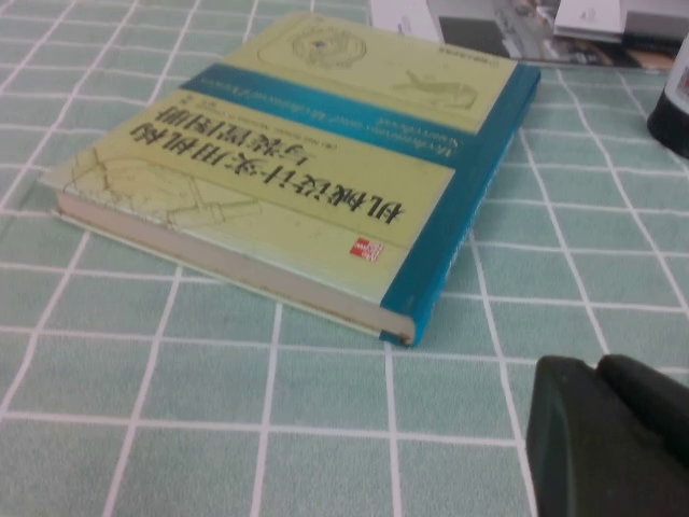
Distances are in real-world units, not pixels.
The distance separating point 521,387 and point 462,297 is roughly 0.057 metres.
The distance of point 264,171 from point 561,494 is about 0.274 metres.
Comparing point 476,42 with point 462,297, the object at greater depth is point 476,42.
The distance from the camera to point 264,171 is 0.347 metres.
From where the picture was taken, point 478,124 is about 0.405 metres away.
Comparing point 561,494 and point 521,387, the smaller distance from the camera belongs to point 561,494.
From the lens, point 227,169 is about 0.346 metres away.
